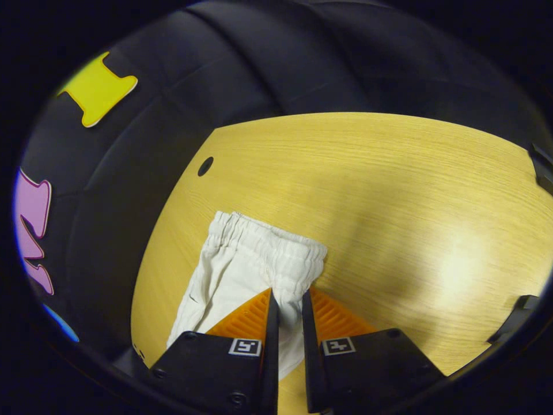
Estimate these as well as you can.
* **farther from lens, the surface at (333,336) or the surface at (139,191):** the surface at (139,191)
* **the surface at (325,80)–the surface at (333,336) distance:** 62.6 centimetres
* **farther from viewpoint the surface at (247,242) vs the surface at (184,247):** the surface at (184,247)
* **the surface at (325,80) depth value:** 41.9 centimetres
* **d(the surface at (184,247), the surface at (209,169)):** 19.6 centimetres
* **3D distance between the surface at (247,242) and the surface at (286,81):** 53.7 centimetres
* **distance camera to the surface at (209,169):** 38.4 centimetres
